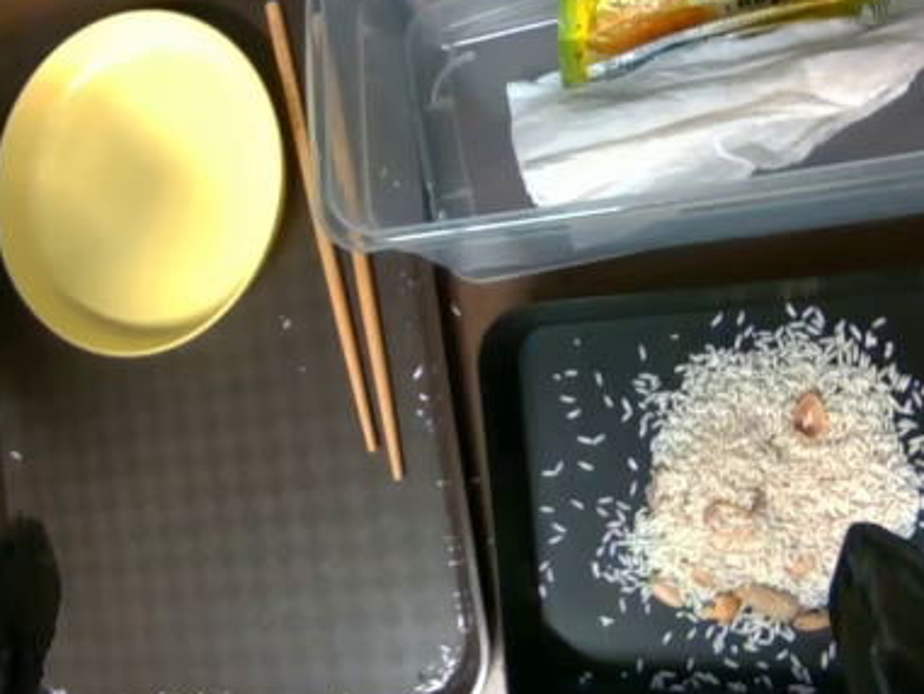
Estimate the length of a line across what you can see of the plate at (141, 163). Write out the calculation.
Physical size ≈ 18.5 cm
Edges: (138, 13), (138, 355)
Size in the image = 355 − 13 = 342 px
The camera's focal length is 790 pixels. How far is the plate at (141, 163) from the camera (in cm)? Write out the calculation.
Depth = focal length × physical size / size in the image = 790 × 18.5 / 342 = 42.7 cm
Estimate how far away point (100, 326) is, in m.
0.436
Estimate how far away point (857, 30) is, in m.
0.307
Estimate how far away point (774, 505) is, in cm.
33.4
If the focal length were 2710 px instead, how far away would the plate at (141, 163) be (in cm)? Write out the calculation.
Depth = focal length × physical size / size in the image = 2710 × 18.5 / 342 = 146.6 cm
